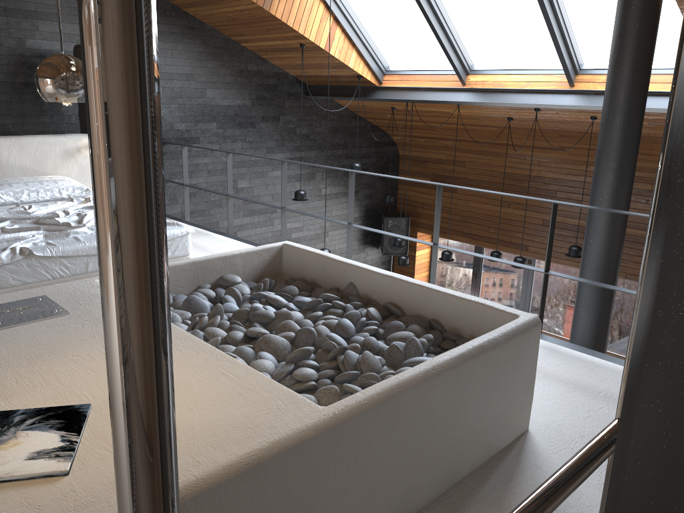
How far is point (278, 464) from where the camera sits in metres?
1.67

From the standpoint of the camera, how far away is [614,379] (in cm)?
342

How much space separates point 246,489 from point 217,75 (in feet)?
22.6

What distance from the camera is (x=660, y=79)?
5.49 meters

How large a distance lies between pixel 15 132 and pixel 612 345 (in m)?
8.38

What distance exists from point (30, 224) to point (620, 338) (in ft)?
26.1

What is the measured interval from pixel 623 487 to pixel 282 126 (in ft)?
28.3

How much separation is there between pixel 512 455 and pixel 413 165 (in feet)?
26.7

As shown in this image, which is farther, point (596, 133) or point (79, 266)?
point (596, 133)

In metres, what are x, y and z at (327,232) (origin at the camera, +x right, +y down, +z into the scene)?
(-0.23, -0.38, 9.67)

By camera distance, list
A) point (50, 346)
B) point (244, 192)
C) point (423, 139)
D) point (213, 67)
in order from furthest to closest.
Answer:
point (423, 139)
point (244, 192)
point (213, 67)
point (50, 346)

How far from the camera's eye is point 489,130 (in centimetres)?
828

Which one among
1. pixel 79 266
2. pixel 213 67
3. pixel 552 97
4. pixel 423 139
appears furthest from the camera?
pixel 423 139

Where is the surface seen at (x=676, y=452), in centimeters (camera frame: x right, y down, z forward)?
(11, 7, 20)

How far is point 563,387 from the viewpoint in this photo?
3.29 metres

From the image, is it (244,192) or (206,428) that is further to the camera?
(244,192)

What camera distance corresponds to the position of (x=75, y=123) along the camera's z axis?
672cm

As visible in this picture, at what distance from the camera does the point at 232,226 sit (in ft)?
21.8

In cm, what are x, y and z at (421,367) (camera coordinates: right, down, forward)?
(29, 41, 217)

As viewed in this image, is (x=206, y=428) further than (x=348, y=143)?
No

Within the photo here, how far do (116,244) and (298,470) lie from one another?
1.67 meters

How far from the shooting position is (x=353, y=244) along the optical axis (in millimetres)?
10176

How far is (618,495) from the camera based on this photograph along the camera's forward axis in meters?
0.25
